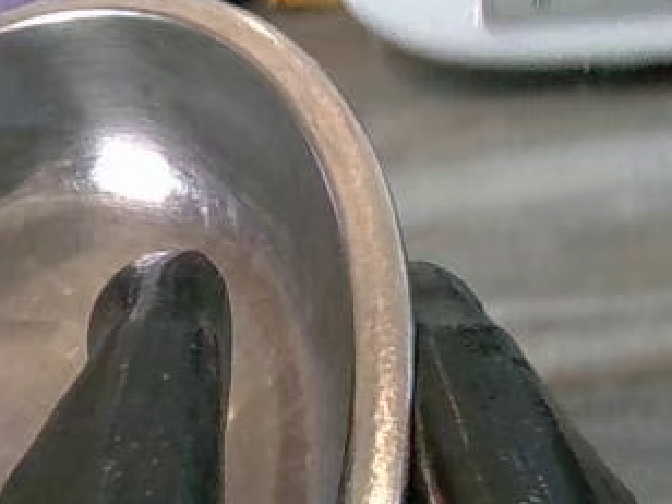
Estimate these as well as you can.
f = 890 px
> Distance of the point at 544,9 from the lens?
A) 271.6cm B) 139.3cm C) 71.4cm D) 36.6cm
D
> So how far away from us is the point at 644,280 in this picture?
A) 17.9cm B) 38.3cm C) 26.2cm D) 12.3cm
C
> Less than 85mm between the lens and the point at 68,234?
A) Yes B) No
B
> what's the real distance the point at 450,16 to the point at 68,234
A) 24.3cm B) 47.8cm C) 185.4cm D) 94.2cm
A
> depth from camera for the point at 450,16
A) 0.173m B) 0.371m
B
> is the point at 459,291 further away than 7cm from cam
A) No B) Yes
B
